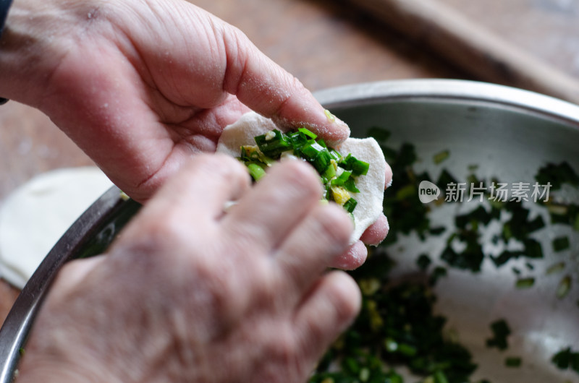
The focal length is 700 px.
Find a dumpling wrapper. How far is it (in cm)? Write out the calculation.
Location: (350, 145)
Endpoints: (229, 125), (383, 191)
Size in the image = √((383 − 229)² + (191 − 125)²) = 168 px
True size ≈ 8.3 cm
Distance = focal length × true size ÷ size in the image = 700 × 8.3 ÷ 168 = 34.6 cm
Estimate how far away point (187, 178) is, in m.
0.247
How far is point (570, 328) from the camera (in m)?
0.429
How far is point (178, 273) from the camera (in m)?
0.237
